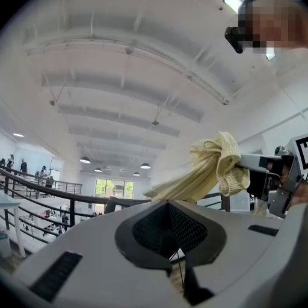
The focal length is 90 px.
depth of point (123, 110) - 3.23 m.
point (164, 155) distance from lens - 5.51 m.
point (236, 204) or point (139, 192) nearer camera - Point (236, 204).
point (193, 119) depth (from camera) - 3.04 m.
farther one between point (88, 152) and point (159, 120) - Point (88, 152).
